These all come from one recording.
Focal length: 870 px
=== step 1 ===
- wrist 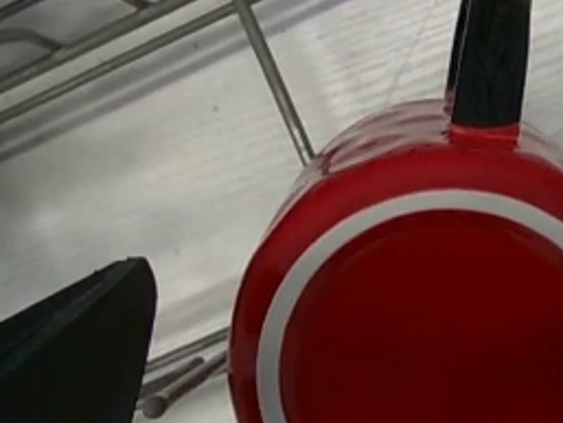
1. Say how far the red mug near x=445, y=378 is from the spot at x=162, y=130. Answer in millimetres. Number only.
170
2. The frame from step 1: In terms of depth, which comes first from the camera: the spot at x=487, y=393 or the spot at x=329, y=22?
spot at x=487, y=393
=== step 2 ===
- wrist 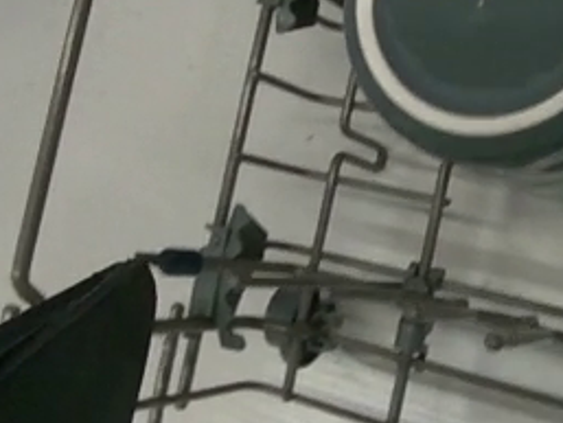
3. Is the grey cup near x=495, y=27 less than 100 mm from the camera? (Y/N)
N
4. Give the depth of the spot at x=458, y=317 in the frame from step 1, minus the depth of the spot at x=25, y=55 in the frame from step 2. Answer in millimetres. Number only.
-326
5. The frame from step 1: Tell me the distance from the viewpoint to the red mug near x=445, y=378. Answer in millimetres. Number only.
154
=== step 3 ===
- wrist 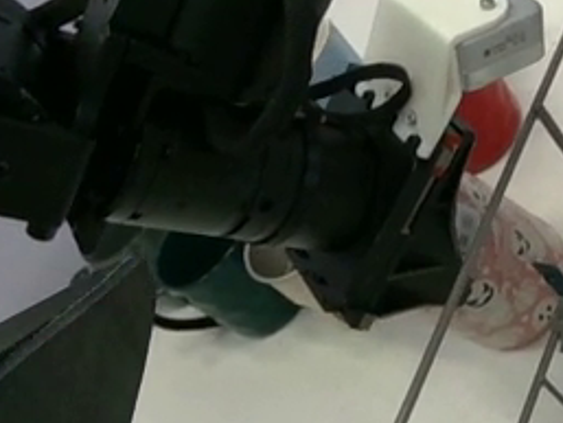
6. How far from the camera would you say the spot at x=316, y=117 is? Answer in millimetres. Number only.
330
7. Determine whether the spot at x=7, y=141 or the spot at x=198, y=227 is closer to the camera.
spot at x=7, y=141
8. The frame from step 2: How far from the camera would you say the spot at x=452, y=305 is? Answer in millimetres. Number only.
298
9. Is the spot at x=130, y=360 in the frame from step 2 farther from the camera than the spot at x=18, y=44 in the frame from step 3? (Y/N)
N
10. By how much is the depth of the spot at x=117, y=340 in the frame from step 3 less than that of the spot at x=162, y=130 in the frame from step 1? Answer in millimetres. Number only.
161
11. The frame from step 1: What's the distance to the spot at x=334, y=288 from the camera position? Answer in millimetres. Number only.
154
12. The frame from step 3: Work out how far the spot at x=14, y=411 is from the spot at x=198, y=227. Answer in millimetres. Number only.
219
